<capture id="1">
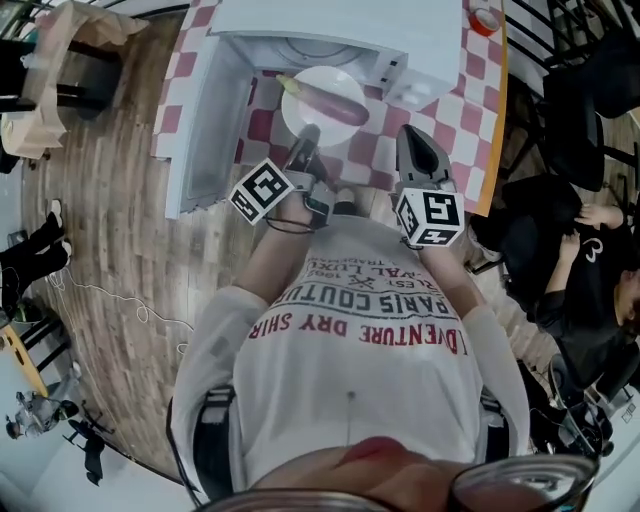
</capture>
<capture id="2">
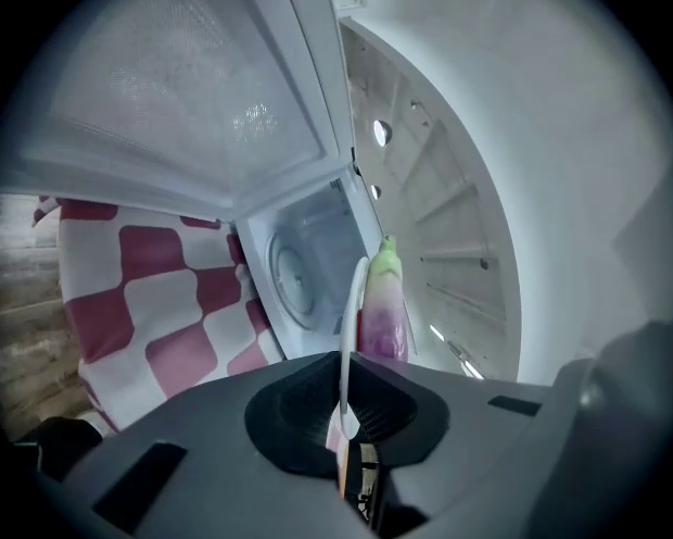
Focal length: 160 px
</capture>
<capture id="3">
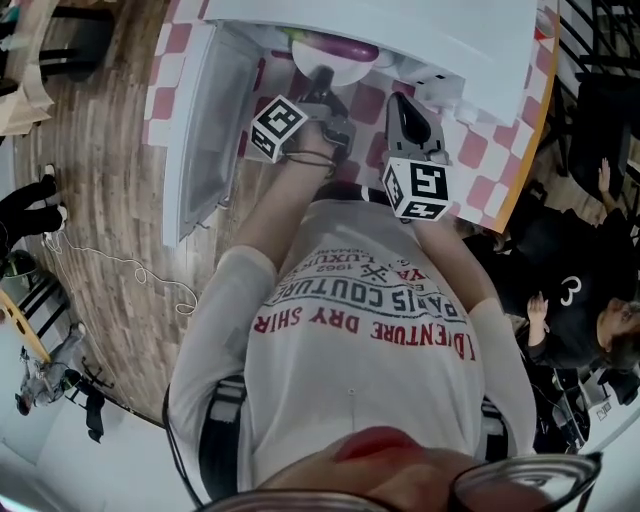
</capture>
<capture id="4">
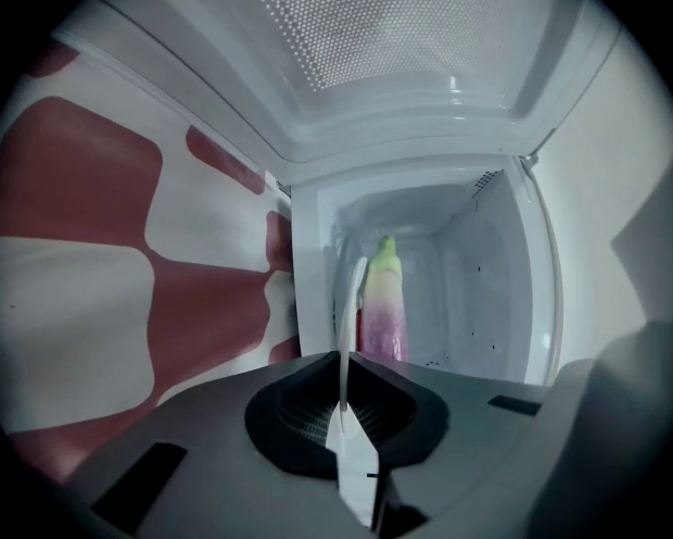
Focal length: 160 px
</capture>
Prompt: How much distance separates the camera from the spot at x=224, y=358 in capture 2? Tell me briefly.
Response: Roughly 0.186 m from the viewpoint.

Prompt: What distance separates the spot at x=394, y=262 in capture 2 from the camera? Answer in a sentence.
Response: The spot at x=394, y=262 in capture 2 sits about 0.134 m away.

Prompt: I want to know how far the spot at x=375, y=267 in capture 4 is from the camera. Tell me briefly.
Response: 0.134 m or so.

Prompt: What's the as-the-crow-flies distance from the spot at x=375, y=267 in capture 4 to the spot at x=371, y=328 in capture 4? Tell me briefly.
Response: Close to 0.050 m.

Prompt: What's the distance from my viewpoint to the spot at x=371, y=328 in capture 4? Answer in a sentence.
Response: Its depth is about 0.126 m.

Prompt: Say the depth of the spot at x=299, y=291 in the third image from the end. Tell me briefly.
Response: About 0.376 m from the camera.

